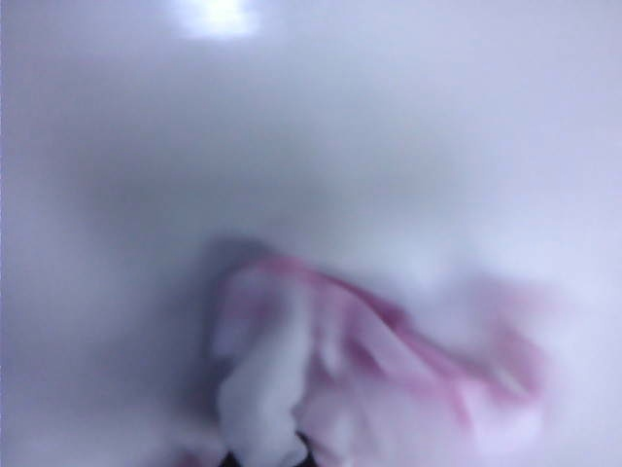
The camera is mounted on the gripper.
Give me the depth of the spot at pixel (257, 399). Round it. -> 10 centimetres
